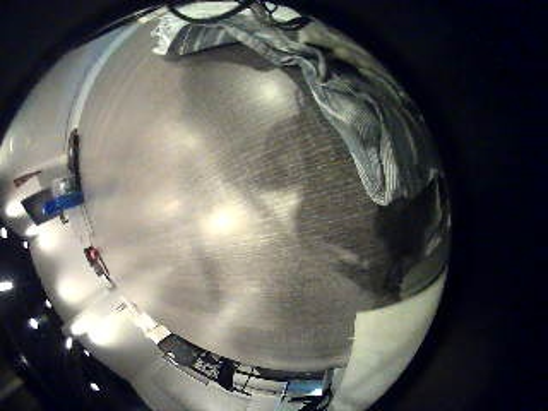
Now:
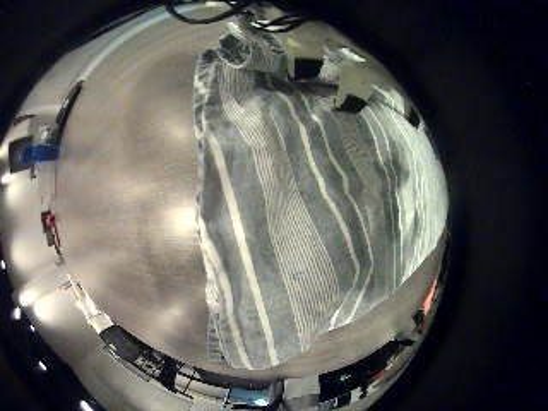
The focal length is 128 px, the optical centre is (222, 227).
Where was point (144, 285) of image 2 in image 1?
[198, 292]
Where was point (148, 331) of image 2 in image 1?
[207, 335]
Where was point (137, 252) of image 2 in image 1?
[186, 264]
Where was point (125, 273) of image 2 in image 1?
[179, 285]
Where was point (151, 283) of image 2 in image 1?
[204, 290]
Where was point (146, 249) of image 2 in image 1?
[193, 260]
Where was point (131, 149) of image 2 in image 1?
[154, 177]
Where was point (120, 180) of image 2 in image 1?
[154, 206]
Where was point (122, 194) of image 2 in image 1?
[159, 217]
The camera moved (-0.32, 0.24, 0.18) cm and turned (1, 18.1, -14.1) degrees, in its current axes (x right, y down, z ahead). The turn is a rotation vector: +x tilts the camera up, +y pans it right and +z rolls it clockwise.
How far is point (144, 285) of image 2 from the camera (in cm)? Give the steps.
Same point in image 1: (198, 292)
Lens distortion: too large to triangulate
Depth ≈ 12.5 cm
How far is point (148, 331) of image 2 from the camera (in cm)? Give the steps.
Same point in image 1: (207, 335)
Lens distortion: too large to triangulate
Depth ≈ 16.8 cm
